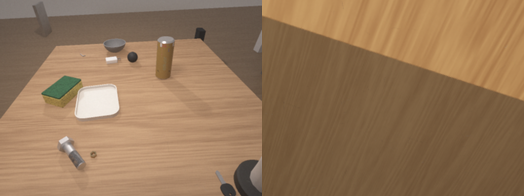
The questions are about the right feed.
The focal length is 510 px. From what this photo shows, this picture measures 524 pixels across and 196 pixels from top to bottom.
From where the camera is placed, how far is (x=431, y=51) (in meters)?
0.458

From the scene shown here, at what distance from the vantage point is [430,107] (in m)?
1.442

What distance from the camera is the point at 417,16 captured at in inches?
17.25

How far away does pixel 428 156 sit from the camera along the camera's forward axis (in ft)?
5.097

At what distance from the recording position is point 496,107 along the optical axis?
1432 millimetres

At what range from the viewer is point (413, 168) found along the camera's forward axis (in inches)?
62.40
